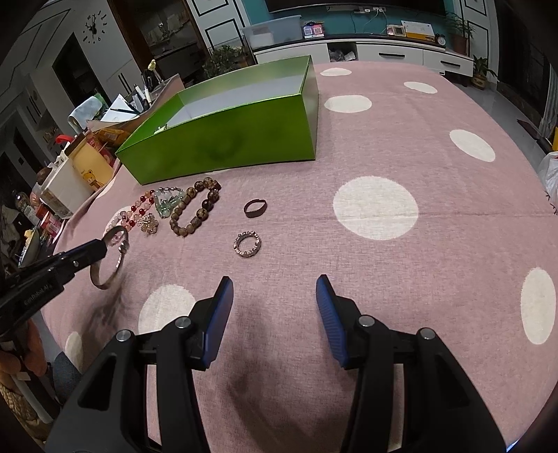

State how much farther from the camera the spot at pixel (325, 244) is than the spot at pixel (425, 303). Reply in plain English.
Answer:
Close to 4.7cm.
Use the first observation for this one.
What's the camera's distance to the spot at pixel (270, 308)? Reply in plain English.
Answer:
Its depth is about 13.8cm.
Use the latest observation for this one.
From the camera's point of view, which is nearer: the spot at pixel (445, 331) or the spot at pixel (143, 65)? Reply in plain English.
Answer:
The spot at pixel (445, 331) is nearer.
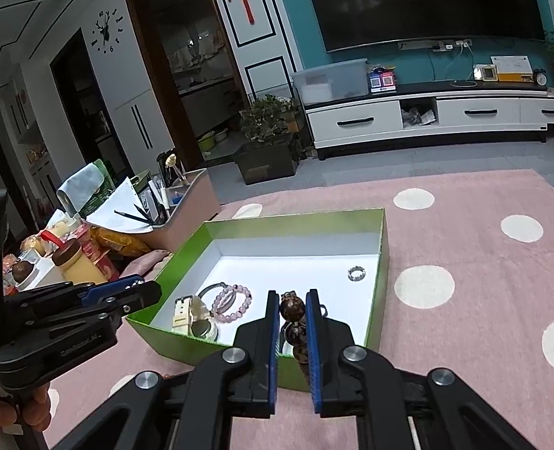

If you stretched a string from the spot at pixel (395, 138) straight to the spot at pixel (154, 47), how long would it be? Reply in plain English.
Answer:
About 233.6cm apart.
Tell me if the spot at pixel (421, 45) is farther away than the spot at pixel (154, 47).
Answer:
no
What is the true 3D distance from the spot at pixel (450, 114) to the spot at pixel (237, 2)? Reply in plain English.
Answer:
Close to 171.5cm.
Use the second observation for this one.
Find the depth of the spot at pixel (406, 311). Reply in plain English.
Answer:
28.0cm.
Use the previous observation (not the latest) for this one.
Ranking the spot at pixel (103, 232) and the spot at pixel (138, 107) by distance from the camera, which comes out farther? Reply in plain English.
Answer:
That would be the spot at pixel (138, 107).
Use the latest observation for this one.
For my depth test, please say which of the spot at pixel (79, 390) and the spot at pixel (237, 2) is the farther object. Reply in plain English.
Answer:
The more distant is the spot at pixel (237, 2).
